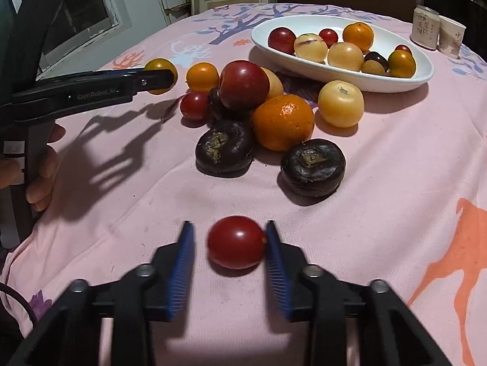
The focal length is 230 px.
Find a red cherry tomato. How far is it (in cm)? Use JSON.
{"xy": [236, 243], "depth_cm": 10.6}
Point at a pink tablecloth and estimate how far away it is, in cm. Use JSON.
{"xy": [396, 176], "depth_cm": 13.4}
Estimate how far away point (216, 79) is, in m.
0.239
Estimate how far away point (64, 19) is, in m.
0.847
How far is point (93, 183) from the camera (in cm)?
18.2
